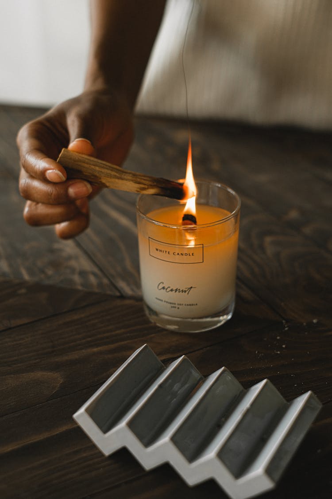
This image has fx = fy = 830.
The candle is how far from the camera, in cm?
62.7 cm
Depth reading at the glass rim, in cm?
61.4 cm
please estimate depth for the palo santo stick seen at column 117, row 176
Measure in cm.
62.2 cm
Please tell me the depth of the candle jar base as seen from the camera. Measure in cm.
65.5 cm
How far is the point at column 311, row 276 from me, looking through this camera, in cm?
73.2 cm
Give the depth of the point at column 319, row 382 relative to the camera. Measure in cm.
60.7 cm
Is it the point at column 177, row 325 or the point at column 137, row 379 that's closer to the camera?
the point at column 137, row 379
